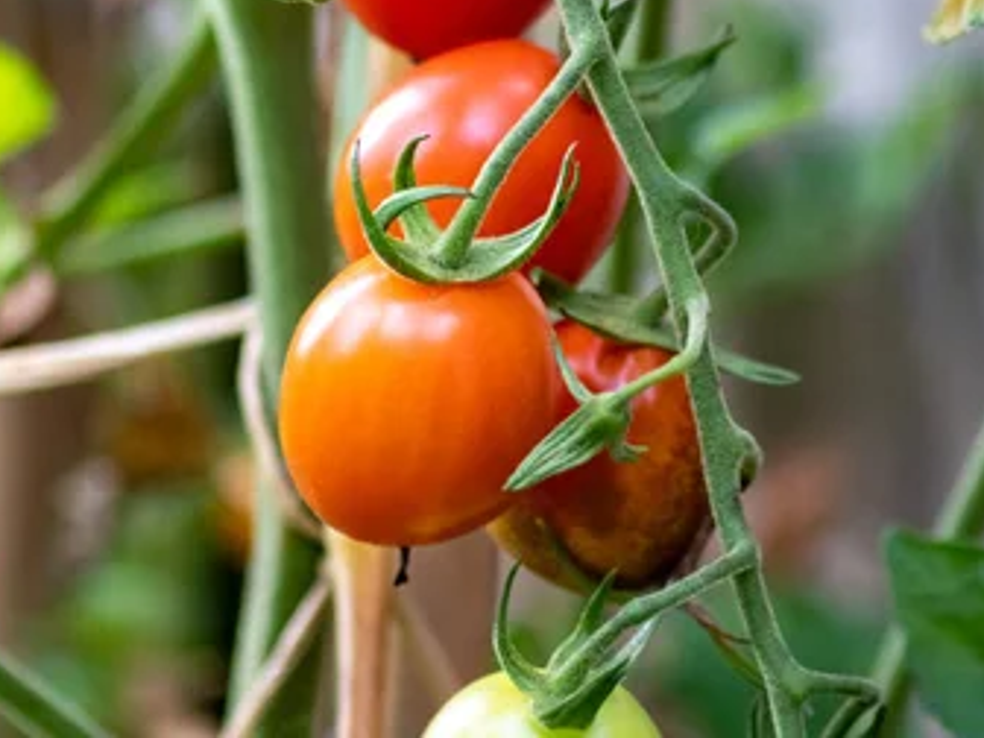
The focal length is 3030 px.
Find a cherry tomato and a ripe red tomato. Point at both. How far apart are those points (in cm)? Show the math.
Cherry tomato: pixel (470, 139), depth ~ 38.9 cm
Ripe red tomato: pixel (414, 402), depth ~ 36.6 cm
Offset across the image ~ 3.3 cm
Depth offset = 38.9 - 36.6 = 2.3 cm
Distance = sqrt(offset across the image**2 + depth offset**2) = sqrt(3.3**2 + 2.3**2) = 4.0 cm
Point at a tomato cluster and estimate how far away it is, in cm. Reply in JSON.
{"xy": [490, 344], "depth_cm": 36.6}
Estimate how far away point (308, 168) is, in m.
0.500
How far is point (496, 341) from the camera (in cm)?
36.6
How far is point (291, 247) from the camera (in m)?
0.494
